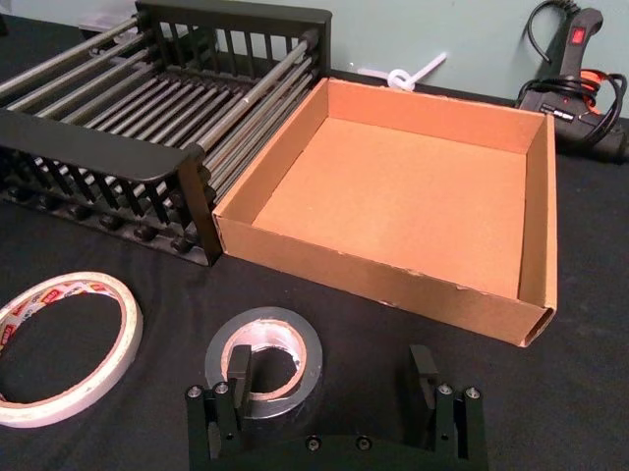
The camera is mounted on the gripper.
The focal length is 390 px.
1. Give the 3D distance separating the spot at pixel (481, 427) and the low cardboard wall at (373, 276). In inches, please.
approx. 3.9 inches
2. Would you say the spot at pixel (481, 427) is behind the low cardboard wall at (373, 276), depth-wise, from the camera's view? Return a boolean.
false
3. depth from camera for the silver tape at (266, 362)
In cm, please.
approx. 21.7 centimetres
